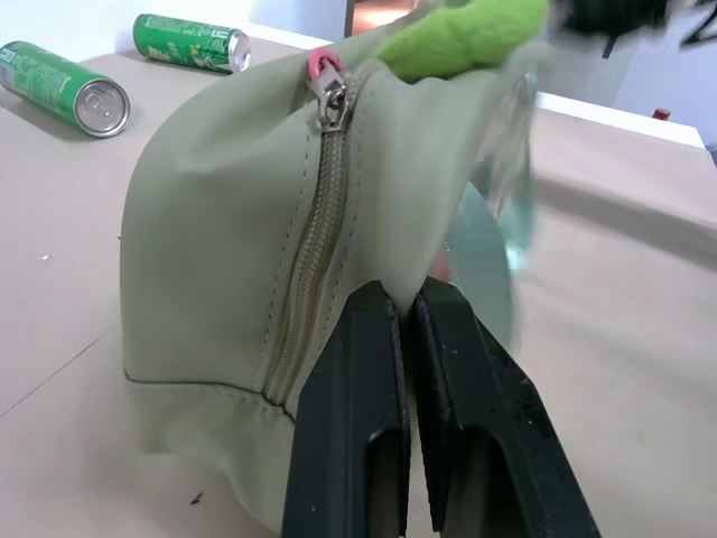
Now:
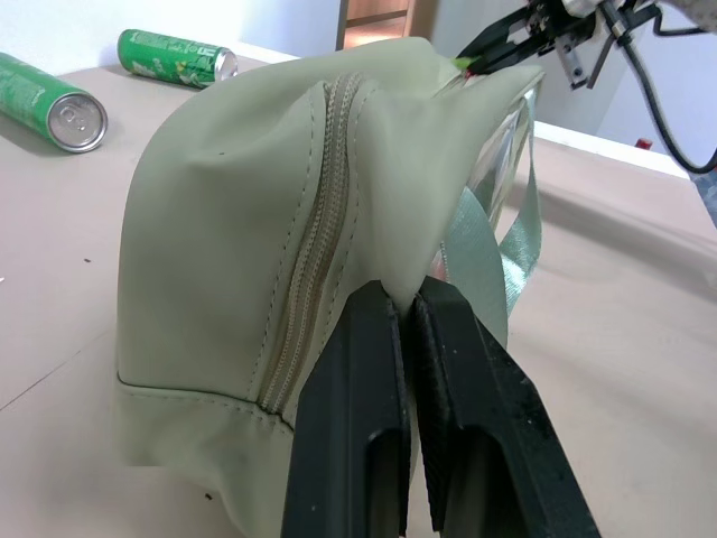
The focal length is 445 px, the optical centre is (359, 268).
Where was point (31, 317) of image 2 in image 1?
[75, 291]
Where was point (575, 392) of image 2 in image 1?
[583, 355]
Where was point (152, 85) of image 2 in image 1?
[168, 69]
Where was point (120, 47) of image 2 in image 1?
[135, 32]
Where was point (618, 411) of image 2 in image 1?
[624, 372]
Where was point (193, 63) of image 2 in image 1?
[207, 46]
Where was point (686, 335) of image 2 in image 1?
[693, 301]
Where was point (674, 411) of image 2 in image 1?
[679, 372]
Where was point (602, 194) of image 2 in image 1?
[614, 166]
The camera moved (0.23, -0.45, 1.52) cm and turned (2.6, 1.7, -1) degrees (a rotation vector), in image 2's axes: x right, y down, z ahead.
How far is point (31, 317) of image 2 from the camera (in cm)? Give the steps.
Match in image 1: (75, 291)
Lens distortion: small
Corrected for the turn = (75, 291) rotated by (-2.6, -1.7, 1) degrees = (55, 307)
Shift in x = 55 - 31 = 24 px
Pixels from centre = 55 - 359 = -304 px
Depth = (focal length * move right - pixels from centre * move ahead) / shift = (445 * 0.23 - (-304) * 1.52) / 24 = (102.35 - (-462.08)) / 24 = 564.43 / 24 = 23.5 cm
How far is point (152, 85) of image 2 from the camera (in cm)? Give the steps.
Match in image 1: (168, 69)
Lens distortion: small
Corrected for the turn = (168, 69) rotated by (-2.6, -1.7, 1) degrees = (159, 87)
Shift in x = 159 - 152 = 7 px, too small to triangulate
Depth: about 56.6 cm
